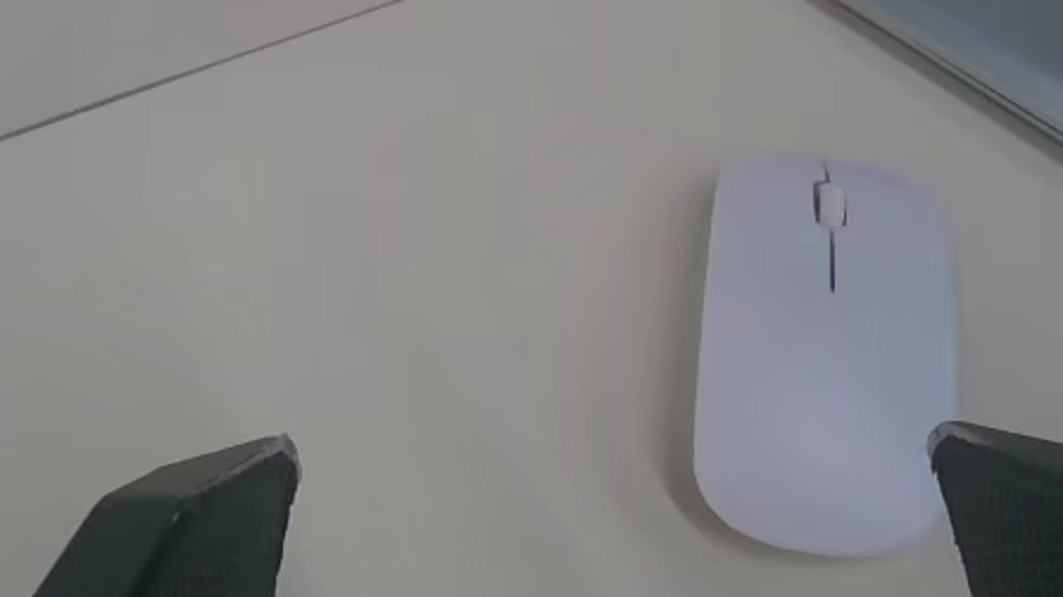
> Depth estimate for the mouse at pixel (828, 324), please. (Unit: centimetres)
~22.0cm
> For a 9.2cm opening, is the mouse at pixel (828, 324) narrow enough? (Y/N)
Y
